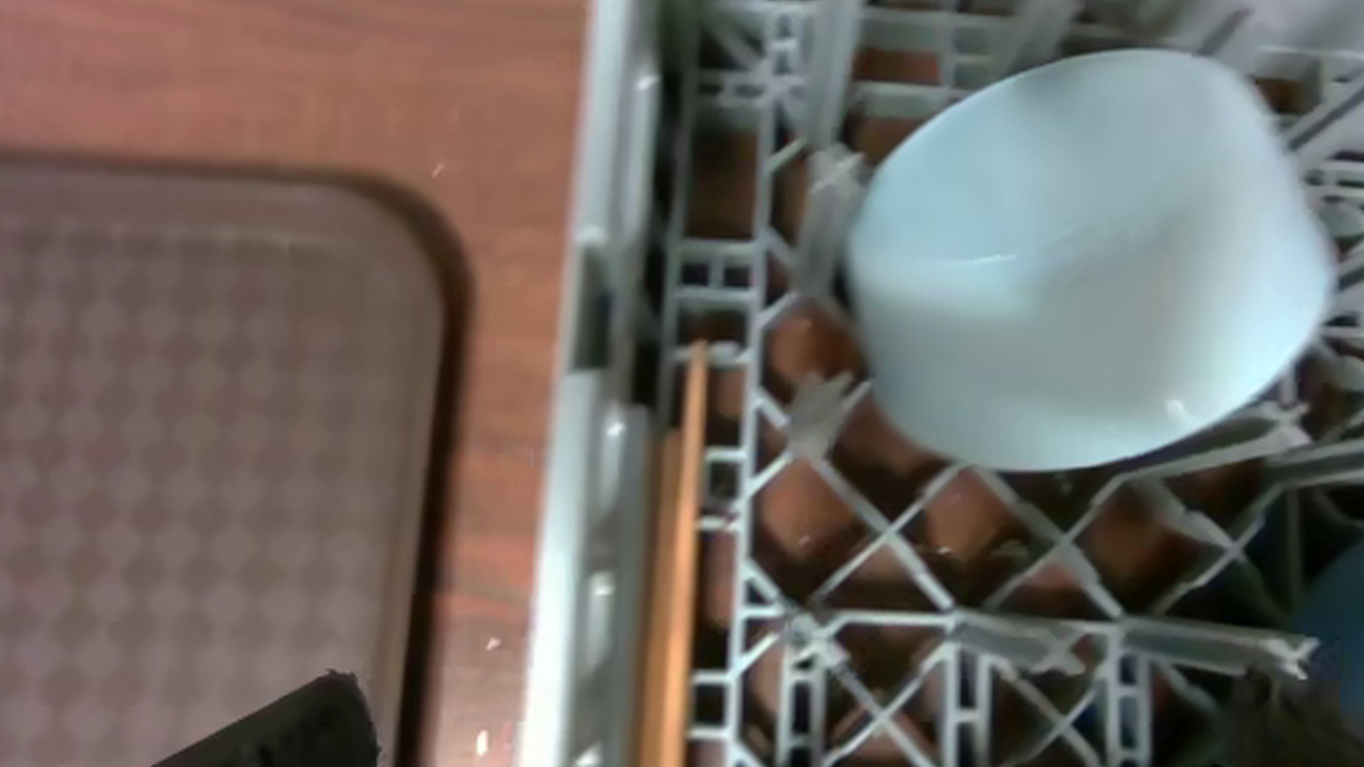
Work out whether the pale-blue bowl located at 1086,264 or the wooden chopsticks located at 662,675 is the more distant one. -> wooden chopsticks
